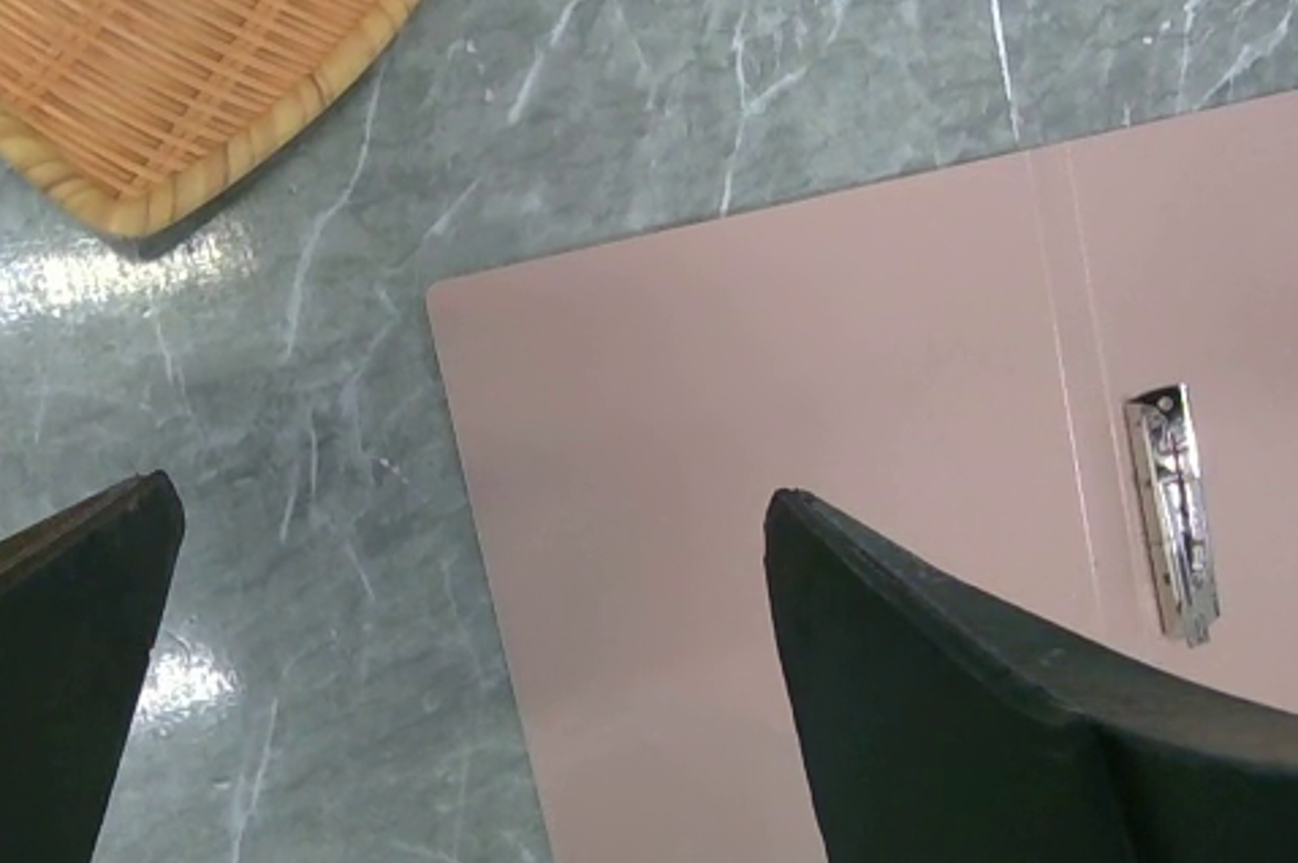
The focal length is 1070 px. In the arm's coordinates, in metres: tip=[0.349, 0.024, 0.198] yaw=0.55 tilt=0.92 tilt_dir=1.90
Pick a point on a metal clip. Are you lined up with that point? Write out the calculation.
Metal clip: at (1158, 419)
Where the gripper would land if it went straight down: (325, 444)
Error right in the picture ≈ 0.327 m
Error up in the picture ≈ 0.009 m
Picture right, in the arm's axes = (cos(yaw), sin(yaw)) = (cos(0.55), sin(0.55)) = (0.853, 0.523)
Picture up, in the arm's axes = (-sin(yaw), cos(yaw)) = (-0.523, 0.853)
Move = error right × picture right + error up × picture up = 0.327 × (0.853, 0.523) + 0.009 × (-0.523, 0.853) = (0.274, 0.179) m
New position = tip + move = (0.349, 0.024) + (0.274, 0.179) = (0.623, 0.203) m
Distance to move = √(0.274² + 0.179²) = 0.327 m
Lined up (within 0.02 m)? 0.327 ≥ 0.02, so no
